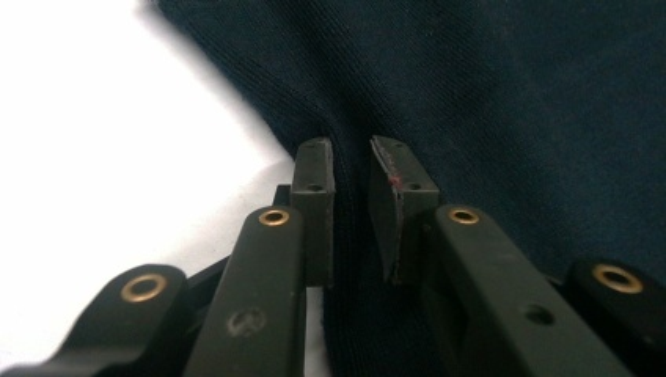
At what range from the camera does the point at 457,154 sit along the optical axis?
0.495 feet

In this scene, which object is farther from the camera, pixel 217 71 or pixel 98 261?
pixel 217 71

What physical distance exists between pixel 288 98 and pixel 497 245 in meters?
0.083

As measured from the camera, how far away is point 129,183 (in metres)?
0.113

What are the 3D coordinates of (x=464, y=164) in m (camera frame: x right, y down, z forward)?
(0.059, -0.011, 0.152)

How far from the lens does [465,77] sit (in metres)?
0.151

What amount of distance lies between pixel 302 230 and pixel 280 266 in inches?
0.51

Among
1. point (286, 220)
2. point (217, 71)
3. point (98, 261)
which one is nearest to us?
point (286, 220)

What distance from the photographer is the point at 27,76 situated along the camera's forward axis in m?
0.119

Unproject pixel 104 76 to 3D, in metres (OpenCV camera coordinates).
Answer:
(-0.085, -0.042, 0.125)

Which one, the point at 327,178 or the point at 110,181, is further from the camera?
the point at 110,181

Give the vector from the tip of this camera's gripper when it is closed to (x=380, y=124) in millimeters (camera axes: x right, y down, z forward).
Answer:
(13, -20, 23)

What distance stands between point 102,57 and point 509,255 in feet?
0.492

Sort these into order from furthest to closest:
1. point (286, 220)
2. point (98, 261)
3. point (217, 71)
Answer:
1. point (217, 71)
2. point (98, 261)
3. point (286, 220)

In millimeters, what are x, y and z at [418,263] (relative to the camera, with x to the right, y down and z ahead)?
(22, 19, 89)

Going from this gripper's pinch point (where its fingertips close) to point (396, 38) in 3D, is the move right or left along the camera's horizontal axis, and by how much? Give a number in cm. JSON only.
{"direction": "right", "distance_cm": 2.2}

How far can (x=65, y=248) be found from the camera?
3.97 inches

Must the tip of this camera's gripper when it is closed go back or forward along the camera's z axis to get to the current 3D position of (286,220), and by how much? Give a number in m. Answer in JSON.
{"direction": "back", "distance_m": 0.030}

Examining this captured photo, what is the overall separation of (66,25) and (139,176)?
70 millimetres

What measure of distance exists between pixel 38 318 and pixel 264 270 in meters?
0.078

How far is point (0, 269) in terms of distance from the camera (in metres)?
0.094

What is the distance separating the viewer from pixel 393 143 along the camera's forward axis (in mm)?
112

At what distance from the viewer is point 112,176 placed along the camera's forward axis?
0.113 metres

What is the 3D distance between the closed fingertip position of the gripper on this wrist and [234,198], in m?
0.041

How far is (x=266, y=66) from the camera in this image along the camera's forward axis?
0.123 metres

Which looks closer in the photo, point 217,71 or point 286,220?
point 286,220

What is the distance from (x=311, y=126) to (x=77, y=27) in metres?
0.099
